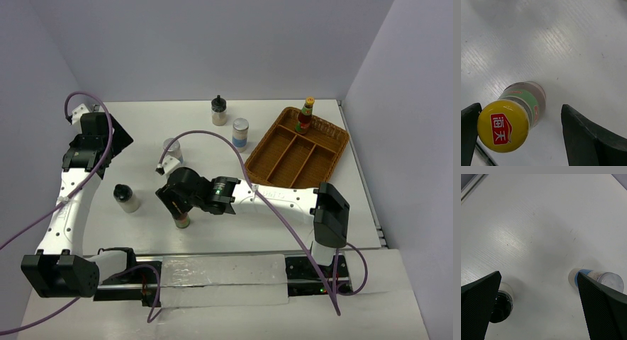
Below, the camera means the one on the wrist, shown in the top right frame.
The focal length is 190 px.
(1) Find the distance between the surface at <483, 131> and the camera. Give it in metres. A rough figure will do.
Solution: Approximately 0.12 metres.
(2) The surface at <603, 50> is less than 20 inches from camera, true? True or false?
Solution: True.
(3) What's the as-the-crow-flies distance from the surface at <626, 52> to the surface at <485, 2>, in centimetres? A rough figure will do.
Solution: About 23 centimetres apart.
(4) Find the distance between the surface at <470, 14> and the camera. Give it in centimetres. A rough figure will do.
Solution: It's 30 centimetres away.
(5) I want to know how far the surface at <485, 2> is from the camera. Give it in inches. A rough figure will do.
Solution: 12 inches, roughly.
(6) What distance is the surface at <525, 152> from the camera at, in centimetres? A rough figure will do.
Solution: That's 30 centimetres.
